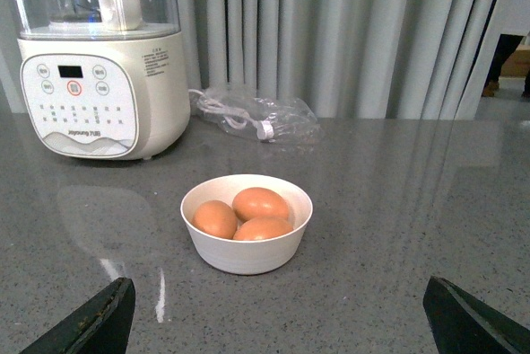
| the white bowl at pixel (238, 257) fingertip range | 0.196 m |
